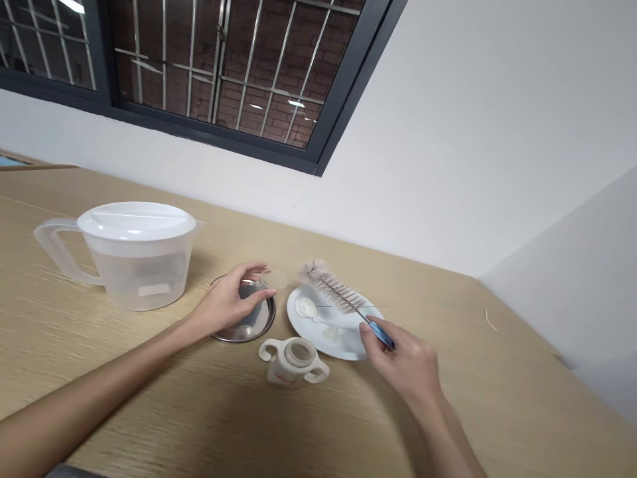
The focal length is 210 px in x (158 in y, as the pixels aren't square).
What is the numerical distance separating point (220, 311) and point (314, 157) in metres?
0.729

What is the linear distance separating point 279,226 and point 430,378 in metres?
0.645

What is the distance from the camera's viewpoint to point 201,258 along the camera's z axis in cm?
52.3

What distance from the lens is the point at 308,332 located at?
38.6cm

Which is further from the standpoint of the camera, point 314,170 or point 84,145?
point 84,145

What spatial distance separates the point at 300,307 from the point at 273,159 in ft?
2.200

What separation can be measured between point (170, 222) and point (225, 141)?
646mm

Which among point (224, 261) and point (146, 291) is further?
point (224, 261)

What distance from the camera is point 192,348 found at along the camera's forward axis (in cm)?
29.8

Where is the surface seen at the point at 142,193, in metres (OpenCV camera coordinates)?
(-0.742, -0.252, 0.780)

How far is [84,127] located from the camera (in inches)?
37.78

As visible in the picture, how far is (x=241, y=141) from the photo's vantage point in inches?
28.60

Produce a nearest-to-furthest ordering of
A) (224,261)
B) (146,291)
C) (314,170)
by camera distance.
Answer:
(146,291) < (224,261) < (314,170)

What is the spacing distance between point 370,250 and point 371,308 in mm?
361

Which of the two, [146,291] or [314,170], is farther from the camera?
[314,170]

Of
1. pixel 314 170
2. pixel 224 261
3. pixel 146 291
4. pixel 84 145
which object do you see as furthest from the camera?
pixel 84 145

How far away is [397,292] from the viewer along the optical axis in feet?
2.120

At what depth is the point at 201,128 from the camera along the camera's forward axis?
2.298 feet

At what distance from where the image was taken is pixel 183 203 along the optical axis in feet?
2.567

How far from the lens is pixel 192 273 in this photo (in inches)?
17.88

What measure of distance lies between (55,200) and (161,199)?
460mm

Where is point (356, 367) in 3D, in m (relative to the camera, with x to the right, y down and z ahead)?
(0.063, 0.289, 0.364)

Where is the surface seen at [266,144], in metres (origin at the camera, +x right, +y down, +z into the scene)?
(-0.195, -0.460, 0.736)
